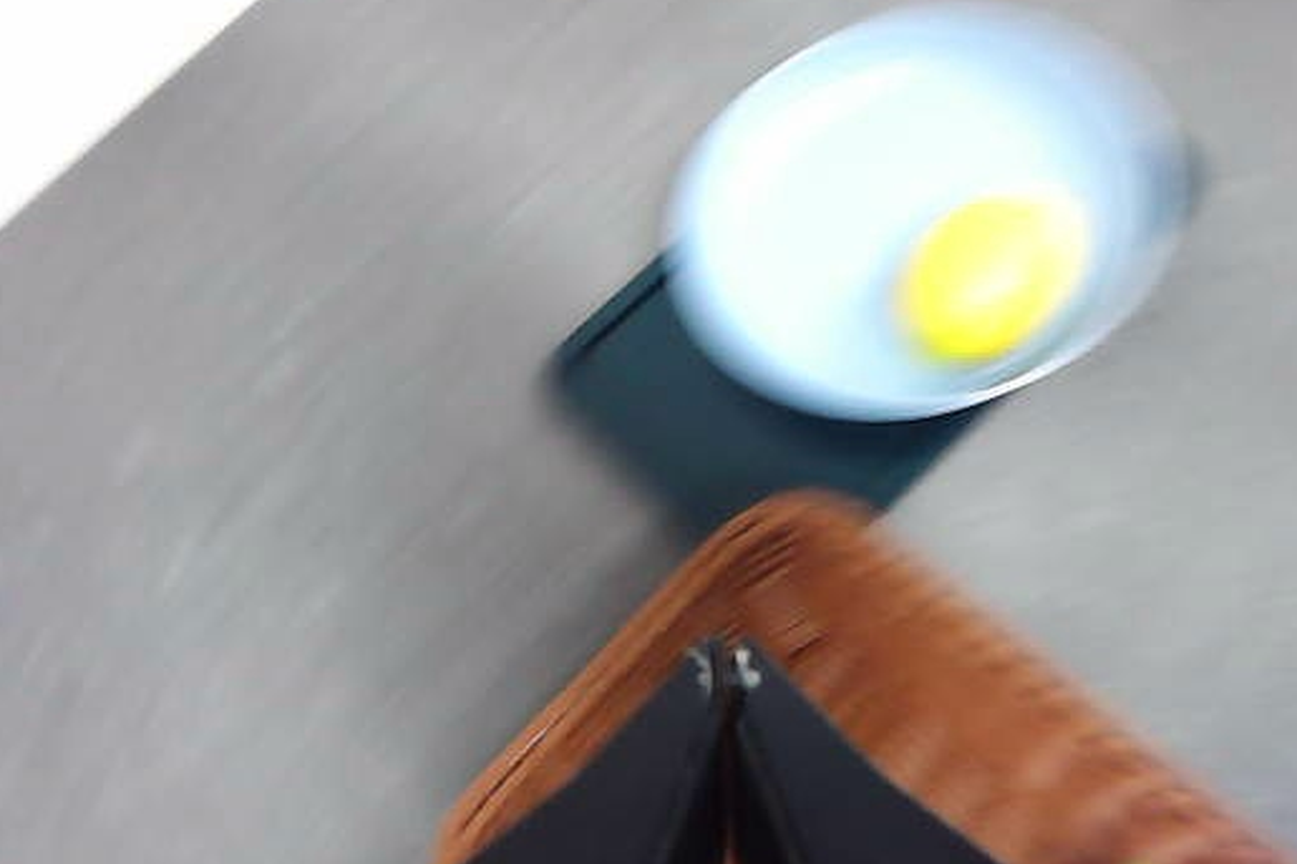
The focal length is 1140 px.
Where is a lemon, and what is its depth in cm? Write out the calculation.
Location: (993, 275)
Opposite edges: (936, 222), (1041, 327)
Apparent span = √((1041 − 936)² + (327 − 222)²) = 148 px
Physical span ≈ 6.0 cm
Distance = focal length × physical span ÷ apparent span = 1140 × 6.0 ÷ 148 = 46.2 cm
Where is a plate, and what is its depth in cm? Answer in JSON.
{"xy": [809, 243], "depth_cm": 52.8}
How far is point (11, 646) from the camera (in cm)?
54.9
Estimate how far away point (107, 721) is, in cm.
51.9
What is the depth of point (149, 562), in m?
0.549
